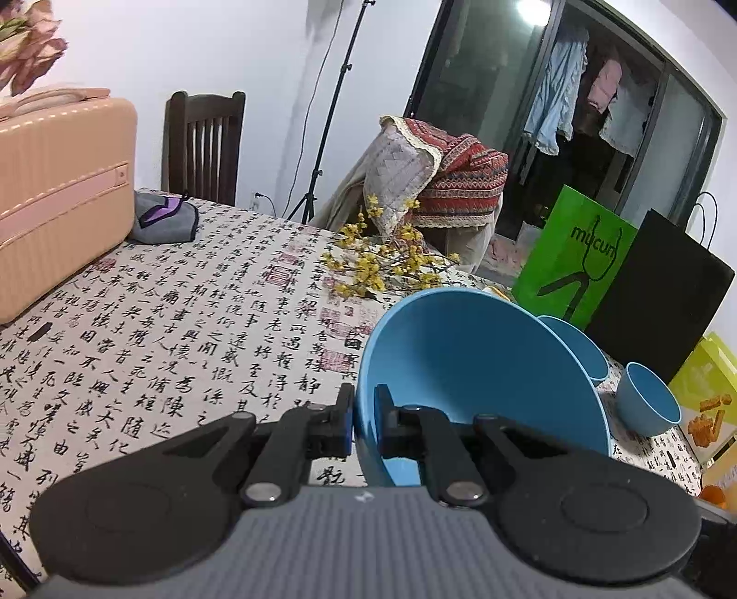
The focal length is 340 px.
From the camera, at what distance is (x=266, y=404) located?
0.326m

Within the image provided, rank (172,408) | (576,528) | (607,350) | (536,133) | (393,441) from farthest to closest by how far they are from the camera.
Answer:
1. (536,133)
2. (607,350)
3. (172,408)
4. (393,441)
5. (576,528)

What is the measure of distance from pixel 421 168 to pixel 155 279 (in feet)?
2.650

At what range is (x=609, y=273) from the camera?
59.3cm

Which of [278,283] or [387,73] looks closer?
[278,283]

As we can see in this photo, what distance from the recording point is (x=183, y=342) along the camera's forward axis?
354 millimetres

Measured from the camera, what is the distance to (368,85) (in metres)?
1.537

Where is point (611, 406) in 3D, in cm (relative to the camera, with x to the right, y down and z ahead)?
(43.8, 17.8, 48.0)

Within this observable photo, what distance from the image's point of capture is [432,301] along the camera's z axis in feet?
0.620

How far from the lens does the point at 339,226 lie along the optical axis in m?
1.323

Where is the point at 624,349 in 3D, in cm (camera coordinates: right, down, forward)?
(59.0, 9.8, 61.7)

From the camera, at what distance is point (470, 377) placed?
0.691 feet

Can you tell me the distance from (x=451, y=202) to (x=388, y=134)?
32.1cm

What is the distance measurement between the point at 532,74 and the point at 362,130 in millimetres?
1130

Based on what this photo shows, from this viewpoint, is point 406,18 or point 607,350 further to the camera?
point 406,18

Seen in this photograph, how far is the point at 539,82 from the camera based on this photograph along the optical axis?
5.173ft

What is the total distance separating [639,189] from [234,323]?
8.700 feet

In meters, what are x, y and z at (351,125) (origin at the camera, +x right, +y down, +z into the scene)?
(-0.075, -0.959, 1.643)

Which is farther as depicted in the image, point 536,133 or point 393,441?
point 536,133

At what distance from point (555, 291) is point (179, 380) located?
2.217 feet

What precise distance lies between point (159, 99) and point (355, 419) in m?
0.874

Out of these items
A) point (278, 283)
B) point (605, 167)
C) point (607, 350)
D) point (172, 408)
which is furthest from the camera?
point (605, 167)

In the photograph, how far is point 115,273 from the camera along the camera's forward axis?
40.5cm
